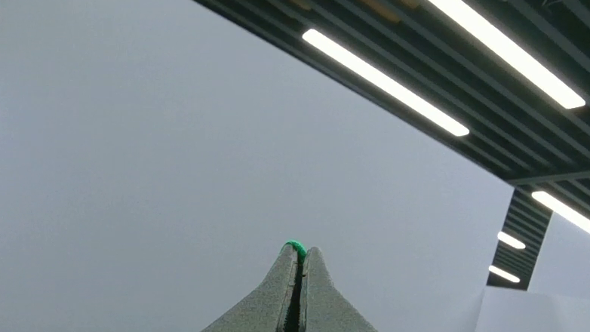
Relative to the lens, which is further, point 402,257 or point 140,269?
point 402,257

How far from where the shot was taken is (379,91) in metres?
2.470

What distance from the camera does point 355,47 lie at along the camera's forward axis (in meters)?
2.279

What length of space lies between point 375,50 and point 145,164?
1.600m

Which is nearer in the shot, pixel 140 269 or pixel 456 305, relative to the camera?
pixel 140 269

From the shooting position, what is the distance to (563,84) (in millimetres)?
2124

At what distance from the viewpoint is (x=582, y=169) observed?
2796 mm

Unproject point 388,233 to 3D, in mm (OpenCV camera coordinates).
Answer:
(216, 155, 1106)

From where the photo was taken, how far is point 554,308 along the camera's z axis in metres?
1.043

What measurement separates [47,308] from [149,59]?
46.7 centimetres

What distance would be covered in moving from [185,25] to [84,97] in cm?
23.4

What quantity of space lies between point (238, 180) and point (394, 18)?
1.353 m

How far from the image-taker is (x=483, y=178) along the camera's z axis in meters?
1.245

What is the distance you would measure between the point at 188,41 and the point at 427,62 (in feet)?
4.948

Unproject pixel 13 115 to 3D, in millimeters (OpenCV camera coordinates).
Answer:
(-459, -81, 831)

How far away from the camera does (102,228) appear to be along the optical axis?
86.5 cm

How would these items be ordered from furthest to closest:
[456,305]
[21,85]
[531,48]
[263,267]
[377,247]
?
[531,48], [456,305], [377,247], [263,267], [21,85]

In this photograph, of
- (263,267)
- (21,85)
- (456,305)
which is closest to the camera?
(21,85)

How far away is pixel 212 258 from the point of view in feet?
3.067

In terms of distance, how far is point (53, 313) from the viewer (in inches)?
32.23

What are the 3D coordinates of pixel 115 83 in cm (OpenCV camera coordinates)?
(-31.9, -14.6, 90.2)

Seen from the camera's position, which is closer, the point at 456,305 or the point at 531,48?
the point at 456,305

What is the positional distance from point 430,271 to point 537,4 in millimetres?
1230
